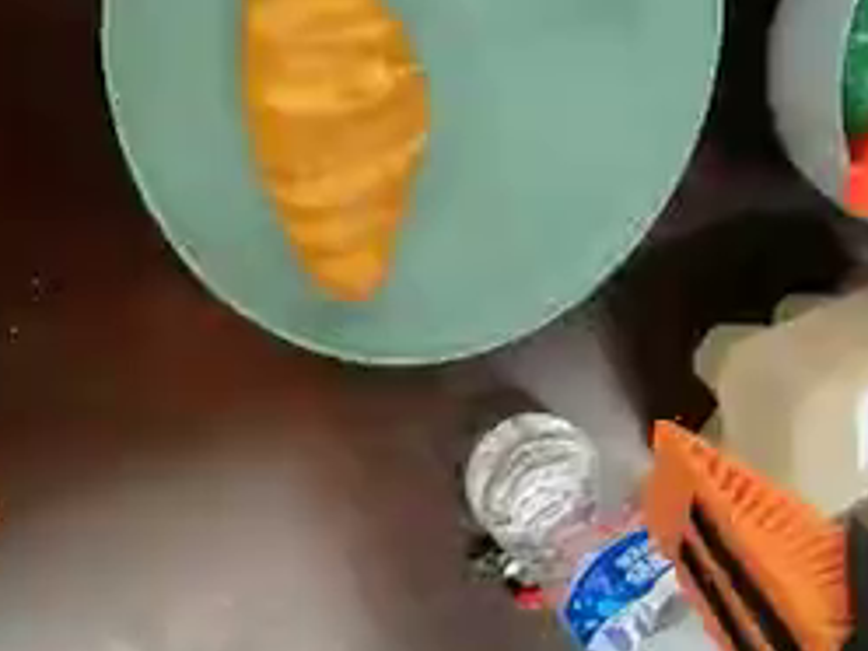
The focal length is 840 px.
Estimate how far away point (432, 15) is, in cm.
32.3
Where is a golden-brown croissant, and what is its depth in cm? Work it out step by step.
Pixel: (334, 106)
Edges: (243, 101), (425, 101)
Size in pixels = 425 - 243 = 182 px
True size ≈ 6.3 cm
Distance = focal length * true size / size in pixels = 840 * 6.3 / 182 = 29.1 cm
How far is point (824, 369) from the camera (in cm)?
36.8
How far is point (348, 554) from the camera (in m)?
0.385
